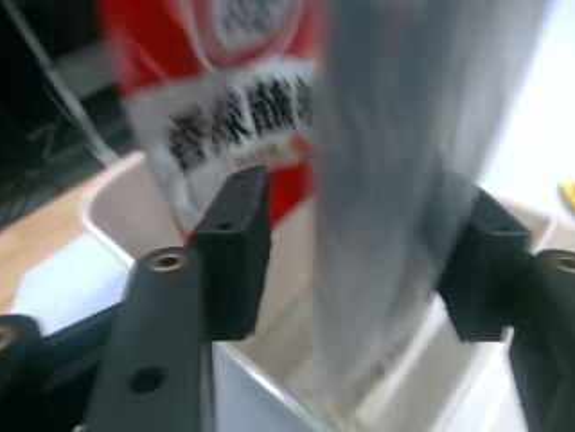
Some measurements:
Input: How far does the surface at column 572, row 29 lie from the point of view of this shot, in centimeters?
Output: 39.6
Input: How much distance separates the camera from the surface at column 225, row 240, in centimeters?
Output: 7.9
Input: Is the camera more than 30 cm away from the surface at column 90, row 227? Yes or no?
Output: No
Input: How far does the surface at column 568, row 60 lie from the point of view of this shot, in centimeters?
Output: 35.5
